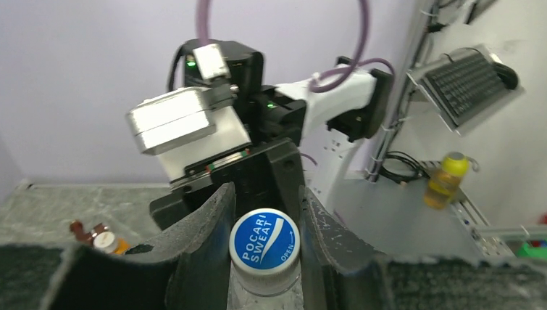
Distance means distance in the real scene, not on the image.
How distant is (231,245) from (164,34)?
67.6 centimetres

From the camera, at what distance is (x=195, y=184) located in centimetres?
20.9

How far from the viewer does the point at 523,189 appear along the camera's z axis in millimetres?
1519

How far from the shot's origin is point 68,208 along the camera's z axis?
805 millimetres

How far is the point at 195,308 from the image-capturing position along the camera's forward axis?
0.077 metres

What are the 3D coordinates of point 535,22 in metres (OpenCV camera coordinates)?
(0.825, -0.418, 0.953)

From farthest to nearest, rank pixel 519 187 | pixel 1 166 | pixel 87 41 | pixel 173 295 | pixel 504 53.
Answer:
pixel 519 187 → pixel 504 53 → pixel 1 166 → pixel 87 41 → pixel 173 295

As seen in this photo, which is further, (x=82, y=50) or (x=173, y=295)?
(x=82, y=50)

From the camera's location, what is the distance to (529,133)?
1276 millimetres

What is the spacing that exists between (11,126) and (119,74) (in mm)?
320

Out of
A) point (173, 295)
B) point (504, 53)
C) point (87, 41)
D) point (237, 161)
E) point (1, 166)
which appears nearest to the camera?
point (173, 295)

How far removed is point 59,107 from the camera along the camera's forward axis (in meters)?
0.767

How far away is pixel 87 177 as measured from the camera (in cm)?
90.5

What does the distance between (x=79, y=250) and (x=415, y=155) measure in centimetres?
134.5

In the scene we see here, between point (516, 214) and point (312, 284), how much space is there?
206.4cm

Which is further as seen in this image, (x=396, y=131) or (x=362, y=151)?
(x=362, y=151)

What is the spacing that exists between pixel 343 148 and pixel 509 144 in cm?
117.3

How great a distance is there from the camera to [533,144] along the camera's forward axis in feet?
4.337

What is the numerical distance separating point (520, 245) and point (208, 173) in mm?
959

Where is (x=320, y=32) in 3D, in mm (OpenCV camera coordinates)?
(109, -283, 718)

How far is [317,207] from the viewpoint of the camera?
4.36 inches

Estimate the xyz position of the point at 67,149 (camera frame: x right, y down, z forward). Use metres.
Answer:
(-0.548, -0.013, 0.843)

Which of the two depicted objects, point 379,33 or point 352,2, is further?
point 379,33
